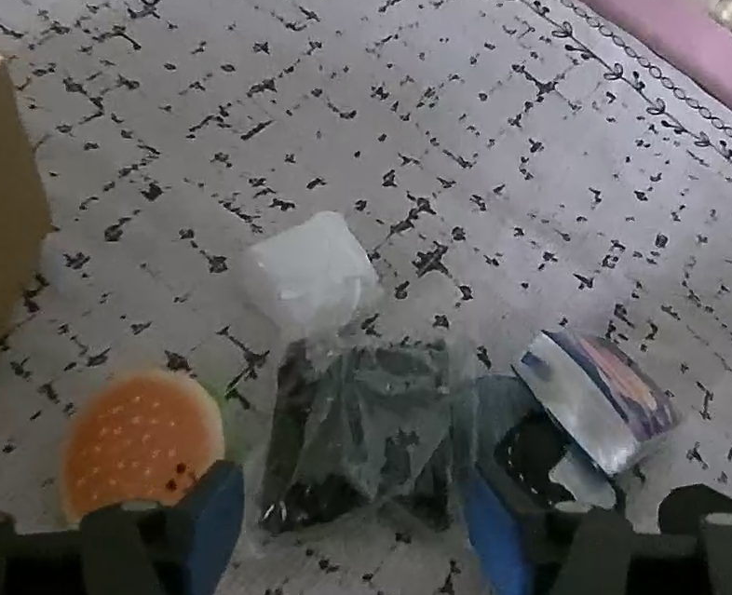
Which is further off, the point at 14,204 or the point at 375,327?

the point at 375,327

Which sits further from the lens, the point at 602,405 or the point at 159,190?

the point at 159,190

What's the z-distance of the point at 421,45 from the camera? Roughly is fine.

35 cm

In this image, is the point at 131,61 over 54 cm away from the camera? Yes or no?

no

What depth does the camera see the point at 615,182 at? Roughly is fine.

34 cm

